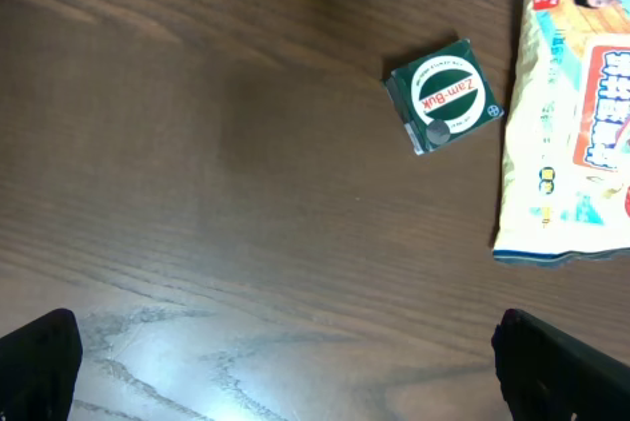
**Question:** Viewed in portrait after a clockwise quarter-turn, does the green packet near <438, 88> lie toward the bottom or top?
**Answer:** bottom

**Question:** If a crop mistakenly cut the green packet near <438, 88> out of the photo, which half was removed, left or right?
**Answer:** right

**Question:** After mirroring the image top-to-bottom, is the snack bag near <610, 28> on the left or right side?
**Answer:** right

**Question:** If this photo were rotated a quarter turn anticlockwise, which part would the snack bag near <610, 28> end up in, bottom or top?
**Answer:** top

